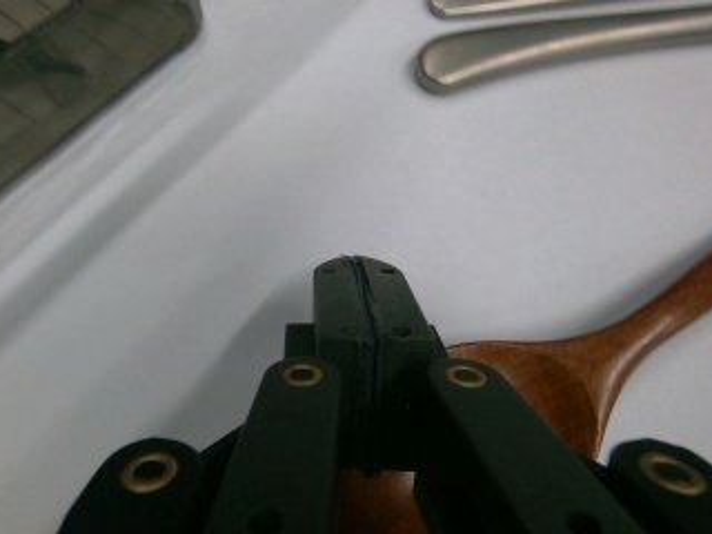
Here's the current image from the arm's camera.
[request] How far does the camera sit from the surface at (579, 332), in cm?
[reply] 12.2
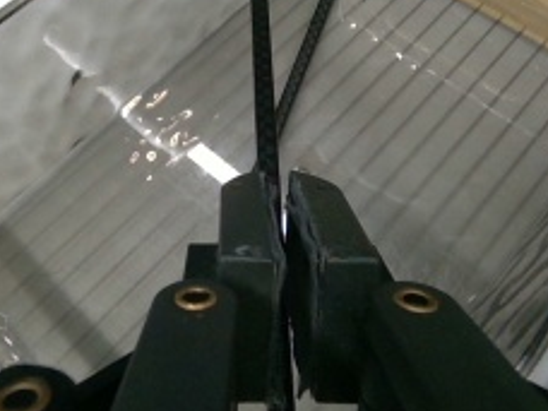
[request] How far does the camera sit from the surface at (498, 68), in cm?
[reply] 21.9
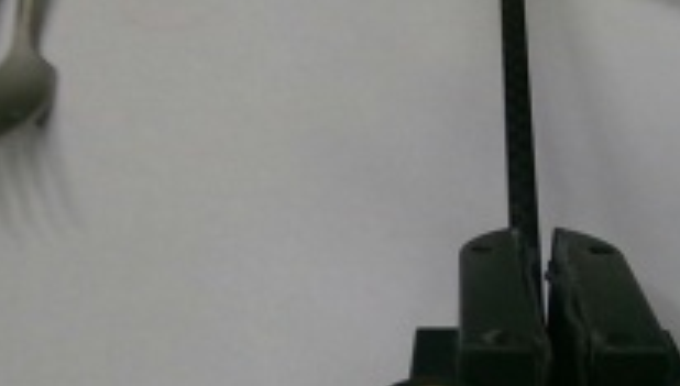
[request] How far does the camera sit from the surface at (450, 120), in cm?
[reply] 17.3
